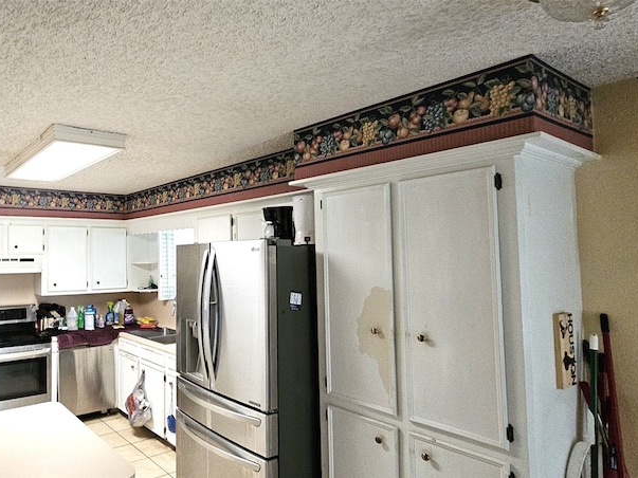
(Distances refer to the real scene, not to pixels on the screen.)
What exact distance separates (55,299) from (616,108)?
522cm

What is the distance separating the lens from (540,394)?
5.92ft

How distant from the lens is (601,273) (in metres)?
2.09

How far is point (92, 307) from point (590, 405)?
4.77 m

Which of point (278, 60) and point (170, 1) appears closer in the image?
point (170, 1)

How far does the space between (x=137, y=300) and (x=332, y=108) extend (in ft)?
13.7

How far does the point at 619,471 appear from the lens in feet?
6.35

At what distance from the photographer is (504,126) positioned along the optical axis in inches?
72.2

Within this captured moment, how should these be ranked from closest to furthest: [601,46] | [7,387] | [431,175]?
1. [601,46]
2. [431,175]
3. [7,387]

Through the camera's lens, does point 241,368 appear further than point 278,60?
Yes

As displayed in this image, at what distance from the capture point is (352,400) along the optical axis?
7.65ft

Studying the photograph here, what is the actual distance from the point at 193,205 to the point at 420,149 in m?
2.57

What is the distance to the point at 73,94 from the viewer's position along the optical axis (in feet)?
6.59

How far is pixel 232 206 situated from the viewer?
361 centimetres

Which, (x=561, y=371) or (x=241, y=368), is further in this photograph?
(x=241, y=368)

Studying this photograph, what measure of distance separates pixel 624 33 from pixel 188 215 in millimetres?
3386

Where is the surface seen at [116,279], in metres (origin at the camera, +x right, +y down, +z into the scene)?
(-2.21, 0.44, 5.08)

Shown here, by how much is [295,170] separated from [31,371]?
11.1 ft

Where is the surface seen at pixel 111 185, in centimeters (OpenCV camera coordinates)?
(-202, -52, 452)

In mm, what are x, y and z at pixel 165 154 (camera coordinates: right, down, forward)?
(-1059, -581, 3211)

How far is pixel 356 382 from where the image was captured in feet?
7.62

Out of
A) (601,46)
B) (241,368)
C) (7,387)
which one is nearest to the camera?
(601,46)

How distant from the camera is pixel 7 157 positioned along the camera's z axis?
3.12m
